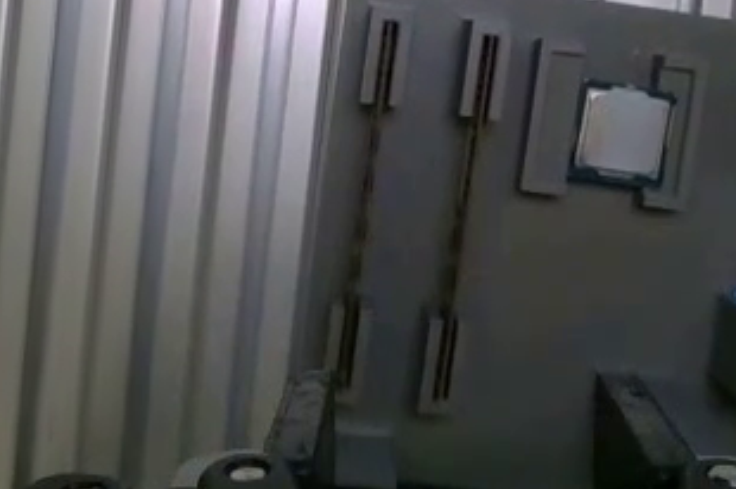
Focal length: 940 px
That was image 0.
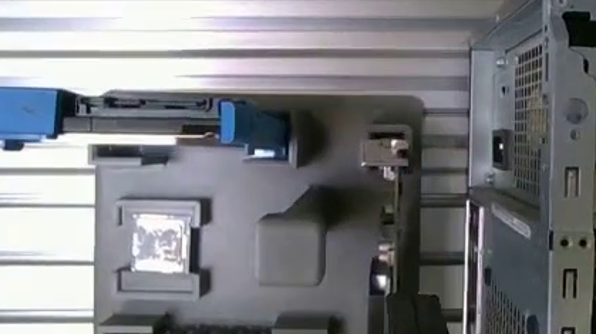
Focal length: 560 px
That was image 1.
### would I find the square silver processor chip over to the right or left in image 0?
right

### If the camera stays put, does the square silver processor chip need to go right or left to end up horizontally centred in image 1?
right

